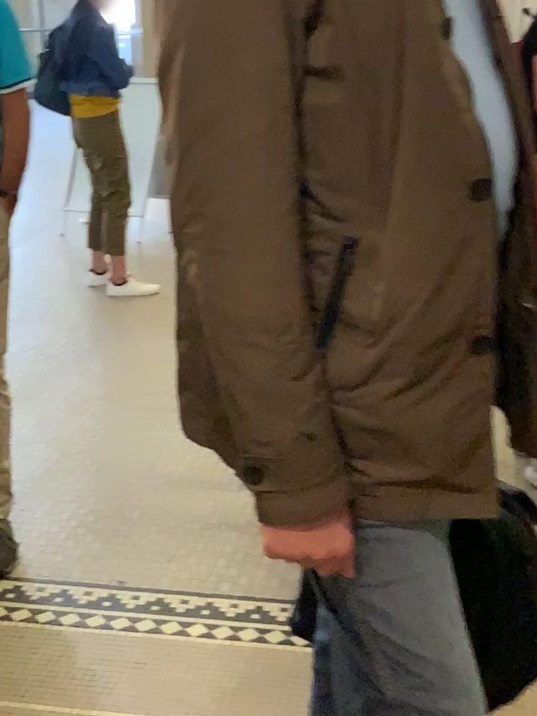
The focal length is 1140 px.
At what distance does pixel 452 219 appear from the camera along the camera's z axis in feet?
3.92

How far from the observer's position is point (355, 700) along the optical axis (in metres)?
1.38

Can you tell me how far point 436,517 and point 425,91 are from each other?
49 cm

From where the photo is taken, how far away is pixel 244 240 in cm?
115

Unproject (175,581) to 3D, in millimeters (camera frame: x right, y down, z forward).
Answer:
(-235, 563, 2907)

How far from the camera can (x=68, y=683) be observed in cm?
250

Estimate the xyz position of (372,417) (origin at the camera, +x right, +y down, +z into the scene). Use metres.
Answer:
(0.11, 0.06, 1.25)

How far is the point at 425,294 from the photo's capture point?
1.21 metres

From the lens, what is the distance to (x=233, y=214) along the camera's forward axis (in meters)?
1.15

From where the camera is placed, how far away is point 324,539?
126 cm

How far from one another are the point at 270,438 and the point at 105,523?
214cm

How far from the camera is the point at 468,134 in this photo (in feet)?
3.91

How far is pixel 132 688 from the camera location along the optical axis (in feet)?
8.11

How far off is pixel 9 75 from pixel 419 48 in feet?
6.31

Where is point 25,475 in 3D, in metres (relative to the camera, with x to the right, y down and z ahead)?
(-0.76, 0.36, 3.58)
